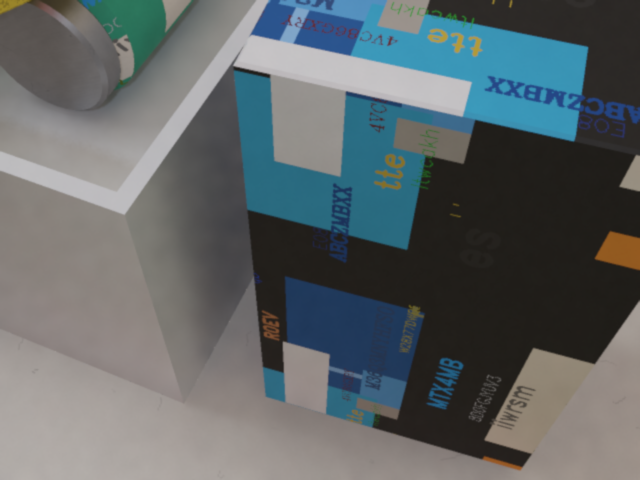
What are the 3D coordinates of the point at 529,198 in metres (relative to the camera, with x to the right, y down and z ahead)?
(0.045, -0.009, 0.163)

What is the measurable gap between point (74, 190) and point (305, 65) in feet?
0.256

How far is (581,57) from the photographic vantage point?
0.525ft

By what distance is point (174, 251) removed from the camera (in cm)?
23.4

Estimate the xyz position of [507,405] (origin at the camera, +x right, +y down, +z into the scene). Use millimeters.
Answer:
(60, 53, 242)

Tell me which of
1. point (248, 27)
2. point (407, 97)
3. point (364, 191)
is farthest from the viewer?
point (248, 27)

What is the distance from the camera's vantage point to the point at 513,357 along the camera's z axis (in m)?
0.217

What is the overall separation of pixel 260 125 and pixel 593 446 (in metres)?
0.194

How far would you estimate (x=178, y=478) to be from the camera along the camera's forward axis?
0.906 ft

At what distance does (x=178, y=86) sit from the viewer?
389 millimetres

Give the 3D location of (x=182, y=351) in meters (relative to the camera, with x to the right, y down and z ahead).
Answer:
(-0.049, 0.040, 0.271)

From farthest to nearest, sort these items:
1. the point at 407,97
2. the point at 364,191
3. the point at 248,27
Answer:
the point at 248,27 > the point at 364,191 > the point at 407,97

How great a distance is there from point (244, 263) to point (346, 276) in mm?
106

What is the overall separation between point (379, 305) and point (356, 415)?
0.081m

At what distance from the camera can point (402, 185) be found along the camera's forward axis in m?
0.172

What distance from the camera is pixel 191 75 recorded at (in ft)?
1.293

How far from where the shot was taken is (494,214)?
0.171 metres

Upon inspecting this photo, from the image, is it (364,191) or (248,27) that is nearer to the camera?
(364,191)

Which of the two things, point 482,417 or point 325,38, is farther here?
point 482,417

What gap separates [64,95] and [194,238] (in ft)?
0.518

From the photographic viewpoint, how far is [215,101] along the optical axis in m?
0.227

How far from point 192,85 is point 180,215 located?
17.7 cm

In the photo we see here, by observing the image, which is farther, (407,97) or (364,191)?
(364,191)
